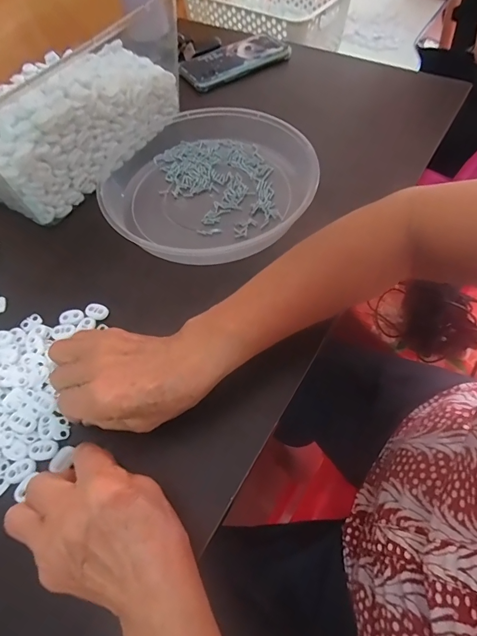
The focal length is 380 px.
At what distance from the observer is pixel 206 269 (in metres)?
0.388

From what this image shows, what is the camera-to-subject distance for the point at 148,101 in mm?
475

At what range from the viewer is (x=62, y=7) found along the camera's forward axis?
59.2 centimetres

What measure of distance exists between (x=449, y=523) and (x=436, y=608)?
5.1 centimetres

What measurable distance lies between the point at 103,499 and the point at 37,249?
31.2 cm

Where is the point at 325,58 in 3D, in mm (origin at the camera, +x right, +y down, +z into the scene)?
(136, -408, 602)

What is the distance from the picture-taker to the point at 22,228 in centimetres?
44.2

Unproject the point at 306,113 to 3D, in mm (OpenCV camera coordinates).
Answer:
(97, -291, 548)

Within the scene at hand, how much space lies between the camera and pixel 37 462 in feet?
0.984

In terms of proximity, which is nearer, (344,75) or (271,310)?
(271,310)

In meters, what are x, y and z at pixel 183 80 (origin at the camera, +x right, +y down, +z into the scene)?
(-0.085, -0.362, 0.585)

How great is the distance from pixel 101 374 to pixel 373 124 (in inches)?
19.36

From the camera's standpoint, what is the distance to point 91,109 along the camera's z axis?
40.3 cm

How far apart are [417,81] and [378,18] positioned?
0.486 m

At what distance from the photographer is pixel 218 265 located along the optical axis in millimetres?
387

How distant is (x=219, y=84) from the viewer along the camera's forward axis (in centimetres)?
56.9

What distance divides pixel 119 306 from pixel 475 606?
1.127 ft

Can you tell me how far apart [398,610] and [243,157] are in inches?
18.71

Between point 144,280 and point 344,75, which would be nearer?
point 144,280

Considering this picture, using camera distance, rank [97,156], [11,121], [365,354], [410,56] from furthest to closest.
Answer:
[410,56] → [365,354] → [97,156] → [11,121]

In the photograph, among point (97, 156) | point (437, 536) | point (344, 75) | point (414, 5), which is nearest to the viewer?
point (437, 536)

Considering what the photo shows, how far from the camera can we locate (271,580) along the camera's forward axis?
0.397m

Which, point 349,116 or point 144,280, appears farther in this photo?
point 349,116
